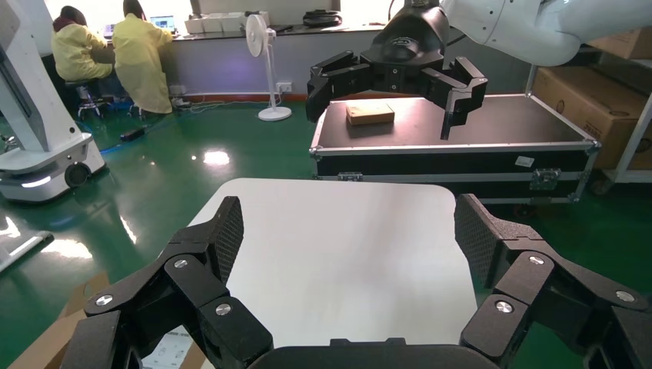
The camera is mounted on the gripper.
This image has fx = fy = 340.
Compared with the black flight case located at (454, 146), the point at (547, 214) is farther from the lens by 0.35m.
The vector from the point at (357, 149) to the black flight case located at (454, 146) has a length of 0.46m.
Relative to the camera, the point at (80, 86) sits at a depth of 3.99m.
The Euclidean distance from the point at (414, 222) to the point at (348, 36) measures 3.04m.
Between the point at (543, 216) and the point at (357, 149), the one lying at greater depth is the point at (543, 216).
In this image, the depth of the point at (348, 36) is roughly 3.30m.
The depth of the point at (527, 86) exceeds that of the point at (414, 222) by 2.44m.
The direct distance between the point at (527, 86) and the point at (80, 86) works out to 4.94m.
